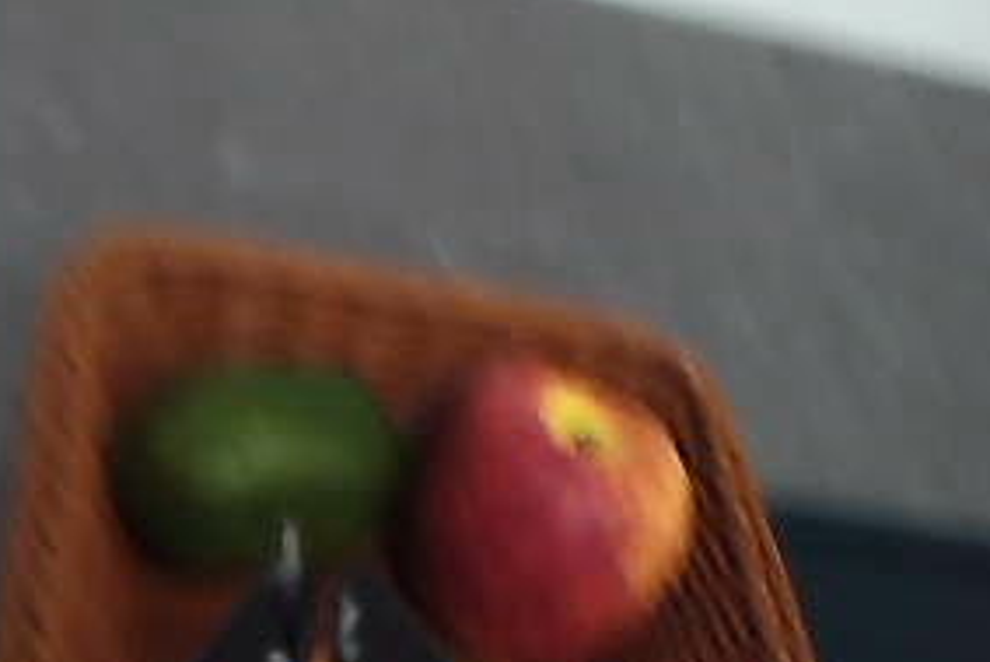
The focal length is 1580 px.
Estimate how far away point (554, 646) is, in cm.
40.3
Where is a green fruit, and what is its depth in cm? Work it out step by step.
Position in the image: (236, 457)
Edge pixels: (113, 469), (400, 469)
Span in the image = 400 − 113 = 287 px
True span ≈ 7.4 cm
Distance = focal length × true span ÷ span in the image = 1580 × 7.4 ÷ 287 = 40.7 cm
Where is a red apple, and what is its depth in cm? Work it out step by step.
Position in the image: (547, 544)
Edge pixels: (421, 476), (677, 572)
Span in the image = √((677 − 421)² + (572 − 476)²) = 273 px
True span ≈ 6.9 cm
Distance = focal length × true span ÷ span in the image = 1580 × 6.9 ÷ 273 = 39.9 cm
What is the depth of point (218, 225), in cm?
55.9
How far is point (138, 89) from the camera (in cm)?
61.1
